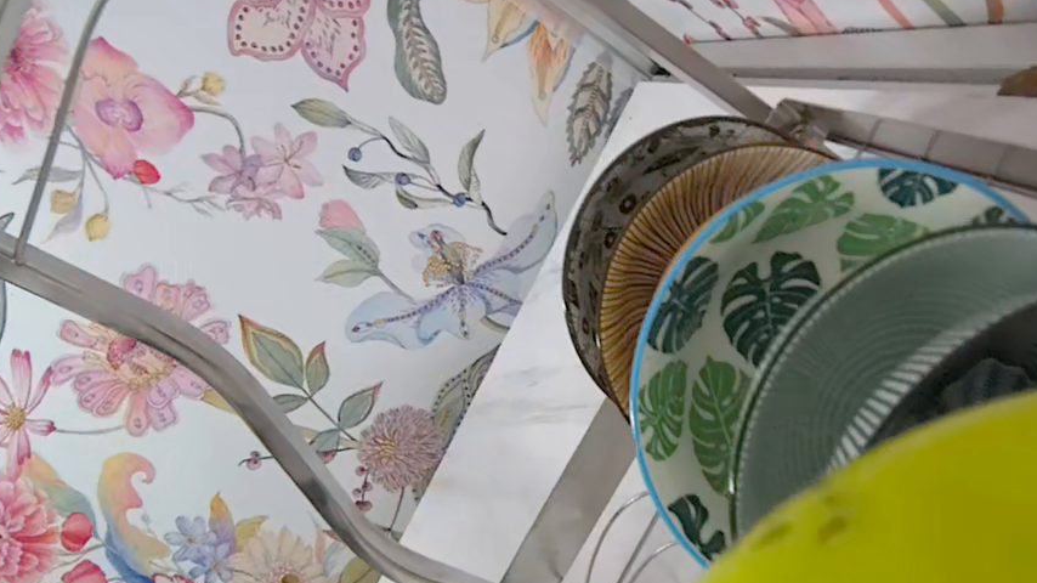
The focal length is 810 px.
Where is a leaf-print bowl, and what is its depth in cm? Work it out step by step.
Location: (837, 216)
Opposite edges: (641, 466), (918, 164)
Size in pixels = √((918 − 641)² + (466 − 164)²) = 410 px
Actual size ≈ 10.3 cm
Depth = focal length × actual size ÷ size in pixels = 810 × 10.3 ÷ 410 = 20.3 cm
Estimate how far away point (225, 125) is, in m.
0.716
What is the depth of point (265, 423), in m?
0.345
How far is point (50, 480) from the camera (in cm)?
77.0
